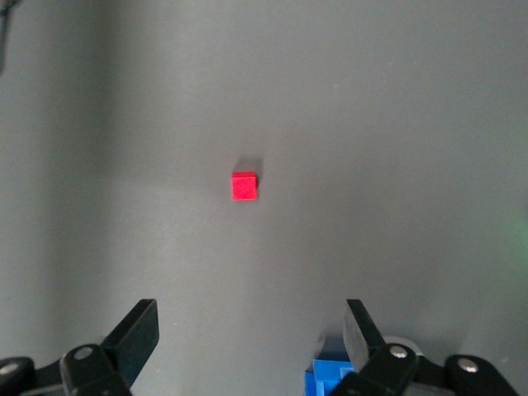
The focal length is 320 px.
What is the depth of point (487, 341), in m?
0.669
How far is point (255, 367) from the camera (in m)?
0.653
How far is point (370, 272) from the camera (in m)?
0.591
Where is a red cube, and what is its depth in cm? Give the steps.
Location: (242, 181)
Edges: (244, 172), (244, 200)
Apparent span = 200 - 172 = 28 px
Actual span ≈ 4.2 cm
Distance from the camera = focal length * actual span / apparent span = 320 * 4.2 / 28 = 48.0 cm
